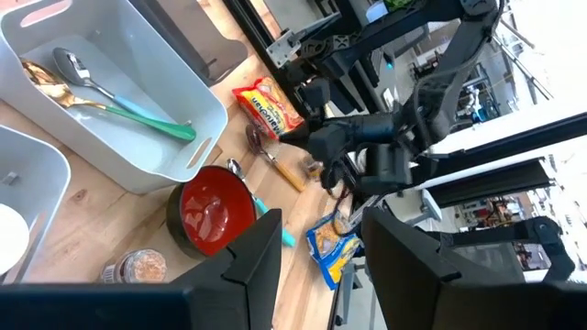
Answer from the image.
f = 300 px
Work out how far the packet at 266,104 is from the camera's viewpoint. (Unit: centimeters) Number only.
55.7
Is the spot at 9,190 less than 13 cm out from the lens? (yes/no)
No.
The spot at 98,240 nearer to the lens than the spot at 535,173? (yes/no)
Yes.
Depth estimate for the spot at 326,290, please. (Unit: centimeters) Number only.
57.9
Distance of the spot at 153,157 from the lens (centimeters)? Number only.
36.8
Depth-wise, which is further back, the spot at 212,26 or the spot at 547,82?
spot at 547,82
